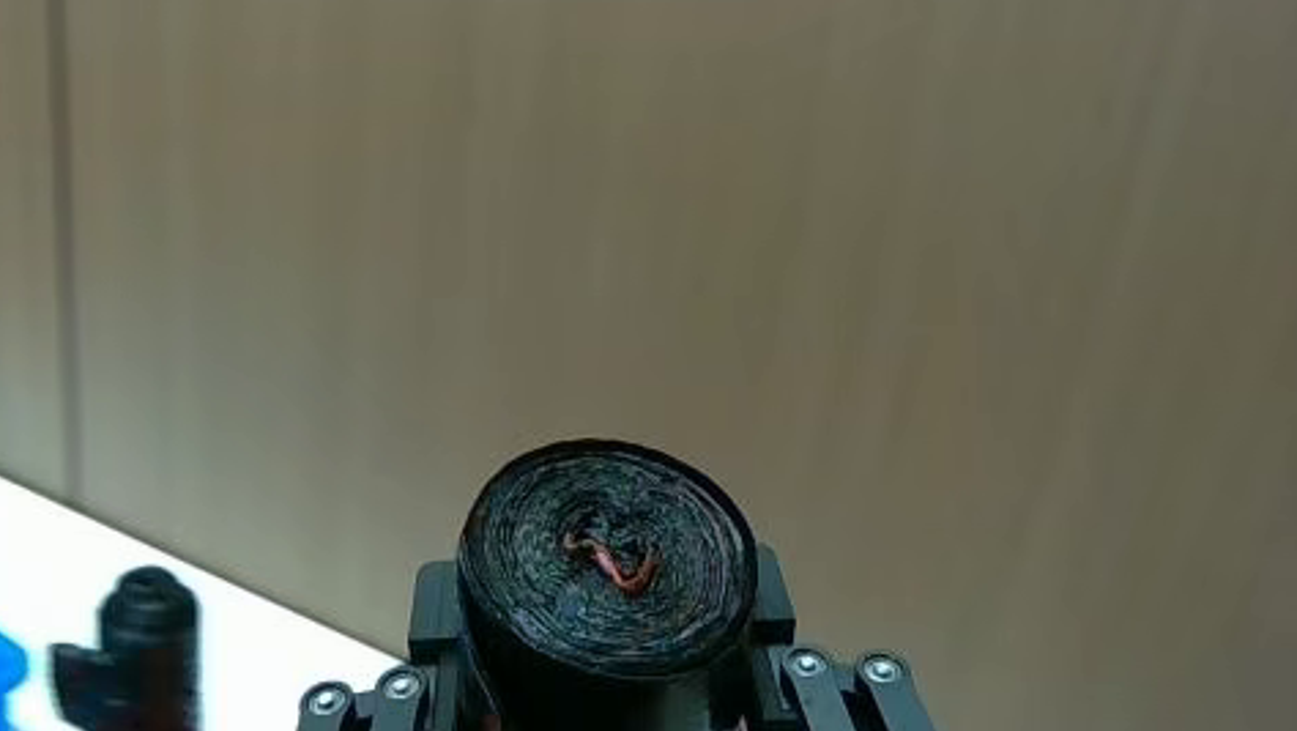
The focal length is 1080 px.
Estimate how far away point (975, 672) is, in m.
0.46
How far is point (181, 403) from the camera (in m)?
0.64
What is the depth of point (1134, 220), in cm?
39.4
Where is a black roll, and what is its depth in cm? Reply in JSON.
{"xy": [606, 557], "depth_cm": 13.8}
